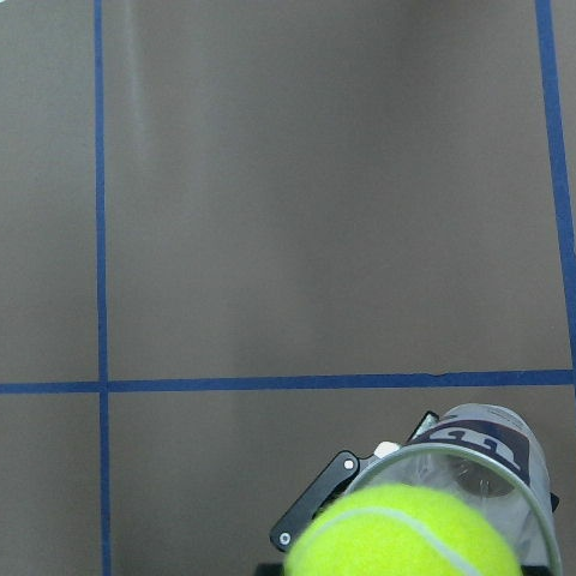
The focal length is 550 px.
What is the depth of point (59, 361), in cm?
51.8
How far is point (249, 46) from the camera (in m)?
0.47
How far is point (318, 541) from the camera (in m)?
0.13
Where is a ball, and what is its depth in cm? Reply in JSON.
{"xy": [390, 528], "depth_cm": 13.0}
